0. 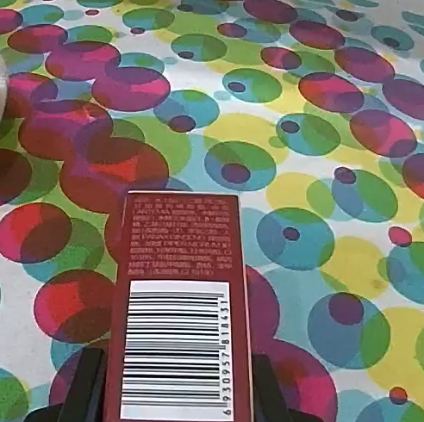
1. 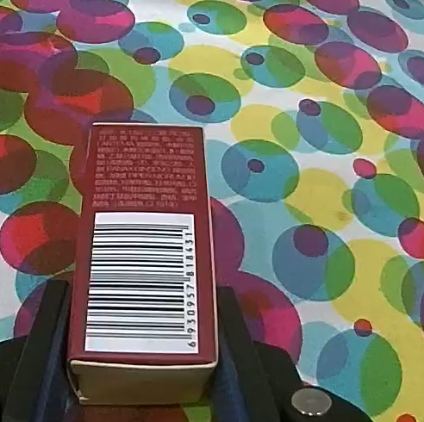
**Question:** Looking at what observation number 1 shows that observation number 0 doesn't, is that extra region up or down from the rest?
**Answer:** Down

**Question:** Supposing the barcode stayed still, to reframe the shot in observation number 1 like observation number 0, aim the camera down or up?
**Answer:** Up

